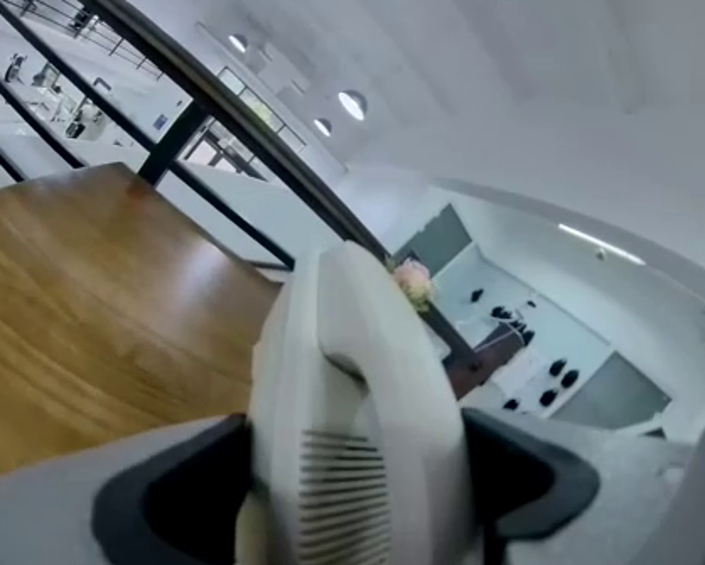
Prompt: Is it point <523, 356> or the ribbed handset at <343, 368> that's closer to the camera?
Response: ribbed handset at <343, 368>

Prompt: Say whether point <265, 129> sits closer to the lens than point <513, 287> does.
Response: yes

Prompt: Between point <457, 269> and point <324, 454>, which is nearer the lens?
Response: point <324, 454>

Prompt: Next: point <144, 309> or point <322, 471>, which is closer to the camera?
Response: point <322, 471>

